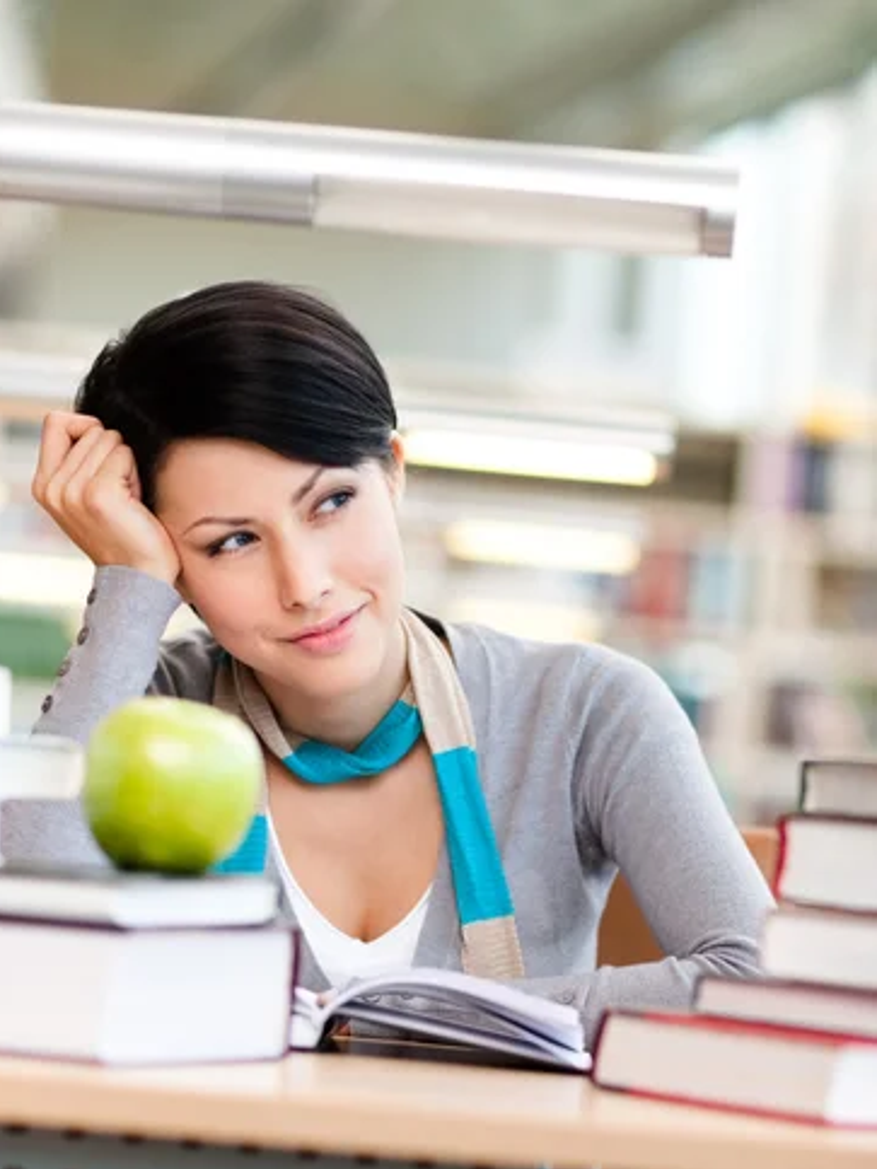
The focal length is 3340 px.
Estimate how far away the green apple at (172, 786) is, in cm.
142.6
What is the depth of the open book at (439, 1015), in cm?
154.7
